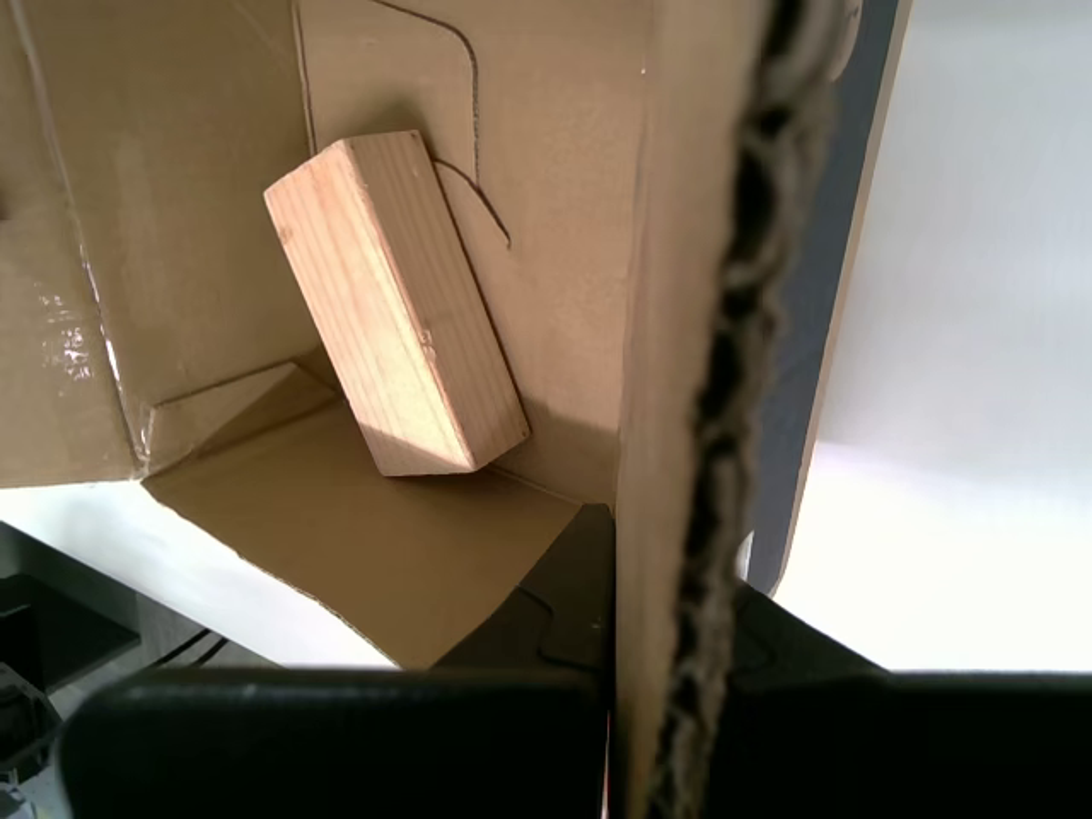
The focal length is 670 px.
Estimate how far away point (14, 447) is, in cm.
24.1
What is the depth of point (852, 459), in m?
0.21
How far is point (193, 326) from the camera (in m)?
0.27
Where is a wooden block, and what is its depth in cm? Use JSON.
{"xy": [362, 217], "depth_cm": 23.3}
